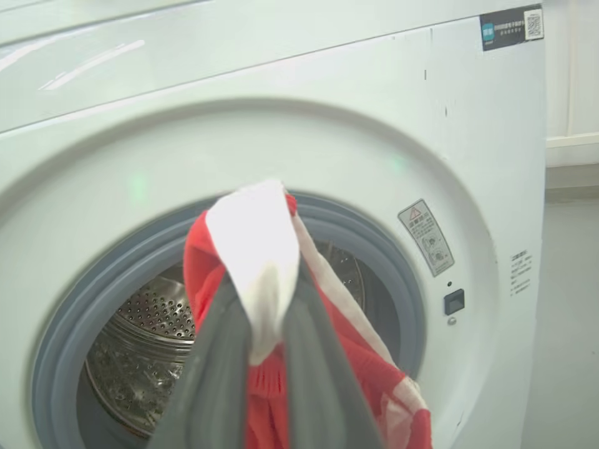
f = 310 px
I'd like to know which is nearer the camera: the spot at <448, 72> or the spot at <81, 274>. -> the spot at <81, 274>
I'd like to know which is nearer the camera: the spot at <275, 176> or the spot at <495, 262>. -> the spot at <275, 176>
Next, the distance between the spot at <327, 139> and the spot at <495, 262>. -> 20.3 cm
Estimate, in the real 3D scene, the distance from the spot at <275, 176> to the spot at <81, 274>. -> 14.5 cm
